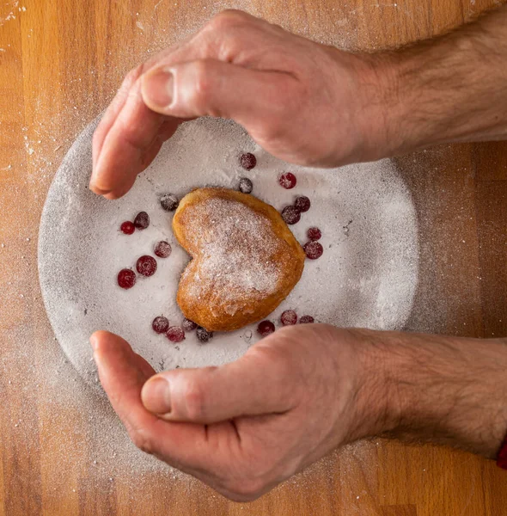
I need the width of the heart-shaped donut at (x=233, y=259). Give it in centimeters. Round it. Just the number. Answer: 8
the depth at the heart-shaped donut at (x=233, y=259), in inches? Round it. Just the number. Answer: 19
